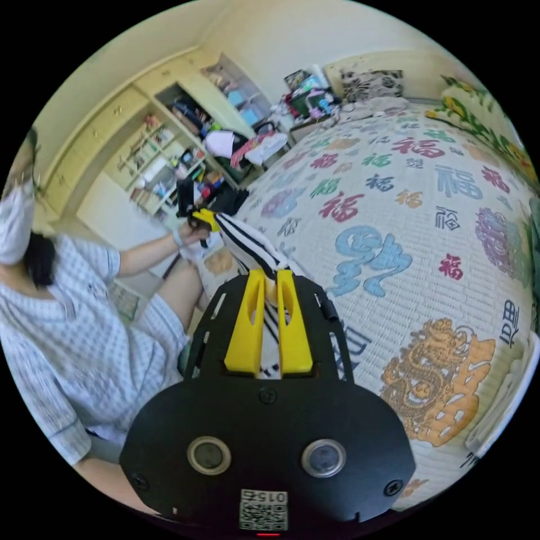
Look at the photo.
estimated depth of the point at (180, 312): 0.497m
estimated depth of the point at (179, 318): 0.478m
distance camera to the point at (129, 298): 1.421m
farther of the point at (389, 249) and the point at (316, 172): The point at (316, 172)
